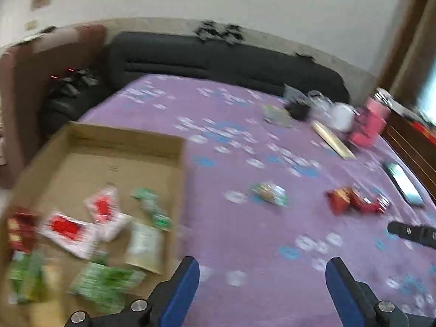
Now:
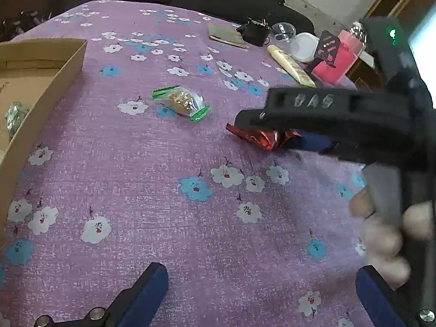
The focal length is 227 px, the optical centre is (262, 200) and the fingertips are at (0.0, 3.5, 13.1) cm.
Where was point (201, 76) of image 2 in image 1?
[273, 167]
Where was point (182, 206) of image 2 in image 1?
[282, 263]
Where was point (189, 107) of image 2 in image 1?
[274, 196]
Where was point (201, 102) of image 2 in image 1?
[282, 192]
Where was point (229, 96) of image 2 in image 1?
[297, 182]
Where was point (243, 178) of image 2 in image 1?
[314, 243]
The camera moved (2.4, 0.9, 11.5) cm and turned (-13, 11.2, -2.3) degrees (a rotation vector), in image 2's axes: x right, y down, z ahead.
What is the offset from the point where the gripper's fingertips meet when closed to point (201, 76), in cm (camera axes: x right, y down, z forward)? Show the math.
Same point in image 1: (273, 167)
Lens distortion: too large to triangulate
Depth by eye: about 24.4 cm
Right of the camera: about -7.6 cm
Down from the camera: about -15.4 cm
From the fingertips = (right, down, depth) - fingertips = (-7.6, -15.4, 24.4) - (0.0, 3.5, 13.1) = (-7.6, -18.9, 11.3) cm
Between the fingers? no
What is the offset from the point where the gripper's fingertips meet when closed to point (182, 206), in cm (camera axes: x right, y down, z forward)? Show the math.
Same point in image 1: (282, 263)
Lens distortion: too large to triangulate
Depth by eye: about 14.1 cm
Right of the camera: about -5.2 cm
Down from the camera: about 0.4 cm
From the fingertips = (right, down, depth) - fingertips = (-5.2, 0.4, 14.1) - (0.0, 3.5, 13.1) = (-5.2, -3.1, 1.0) cm
Between the fingers? no
